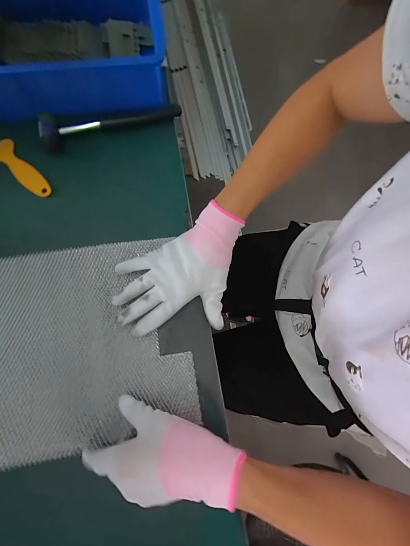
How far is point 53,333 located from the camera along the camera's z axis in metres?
0.33

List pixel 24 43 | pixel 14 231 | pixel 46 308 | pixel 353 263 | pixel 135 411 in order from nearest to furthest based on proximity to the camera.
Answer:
pixel 353 263 < pixel 135 411 < pixel 46 308 < pixel 24 43 < pixel 14 231

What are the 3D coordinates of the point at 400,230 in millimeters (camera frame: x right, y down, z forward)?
(157, -34, 199)

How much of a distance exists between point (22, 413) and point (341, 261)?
39.9 cm

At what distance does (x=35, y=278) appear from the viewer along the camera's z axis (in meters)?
0.34

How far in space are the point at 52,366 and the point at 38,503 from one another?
0.709 ft

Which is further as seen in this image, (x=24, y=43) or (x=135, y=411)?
(x=24, y=43)

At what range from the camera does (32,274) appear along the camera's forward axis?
0.34 meters

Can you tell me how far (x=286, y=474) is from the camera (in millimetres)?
246

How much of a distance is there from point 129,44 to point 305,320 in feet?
1.80

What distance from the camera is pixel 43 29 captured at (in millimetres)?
386

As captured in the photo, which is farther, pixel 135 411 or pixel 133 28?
pixel 133 28

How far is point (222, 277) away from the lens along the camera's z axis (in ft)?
1.07

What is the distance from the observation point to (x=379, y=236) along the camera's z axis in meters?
0.22

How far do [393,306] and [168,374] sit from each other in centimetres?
25.5

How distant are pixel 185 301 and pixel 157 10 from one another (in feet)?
1.39

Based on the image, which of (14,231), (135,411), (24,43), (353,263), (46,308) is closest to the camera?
(353,263)

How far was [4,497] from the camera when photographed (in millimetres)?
342

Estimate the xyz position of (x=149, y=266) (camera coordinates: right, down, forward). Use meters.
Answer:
(-0.073, -0.008, 0.329)

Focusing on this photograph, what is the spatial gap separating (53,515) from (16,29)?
2.367 ft

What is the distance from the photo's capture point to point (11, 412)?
286mm

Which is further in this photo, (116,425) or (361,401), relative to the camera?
(116,425)

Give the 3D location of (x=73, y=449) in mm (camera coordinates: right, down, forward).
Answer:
(-143, 192, 269)
